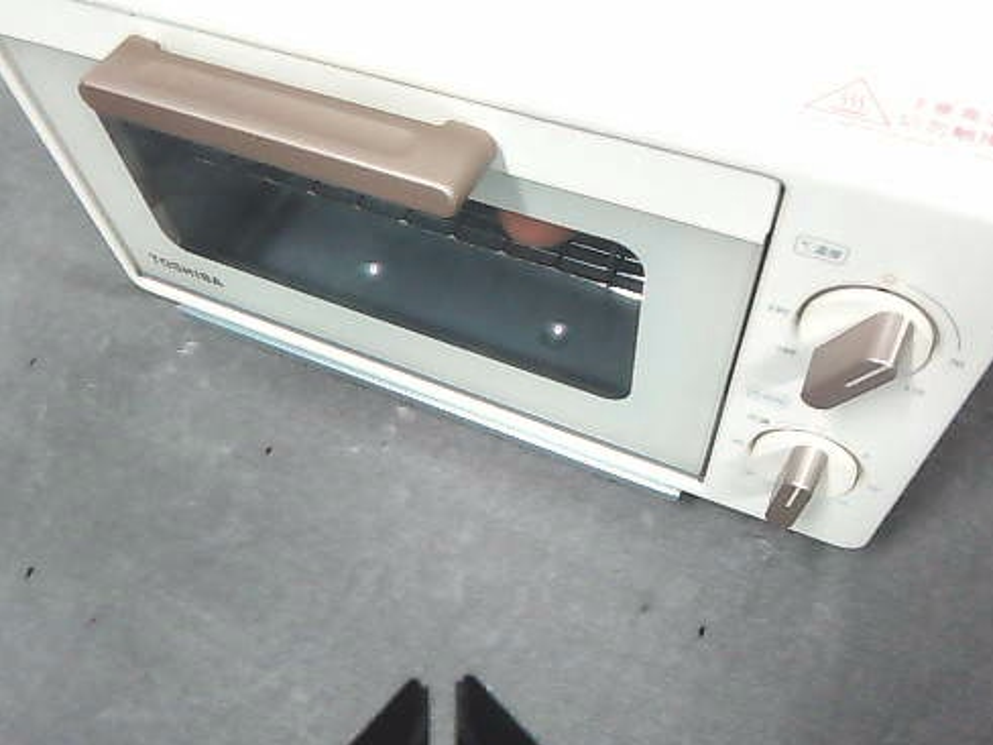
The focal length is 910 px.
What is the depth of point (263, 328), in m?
0.45
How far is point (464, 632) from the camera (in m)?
0.39
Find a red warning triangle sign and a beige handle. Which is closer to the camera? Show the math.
Red warning triangle sign: pixel (853, 100), depth ~ 22.9 cm
Beige handle: pixel (414, 163), depth ~ 25.7 cm
Depths: 22.9 < 25.7
Answer: red warning triangle sign
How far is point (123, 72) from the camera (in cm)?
29.1
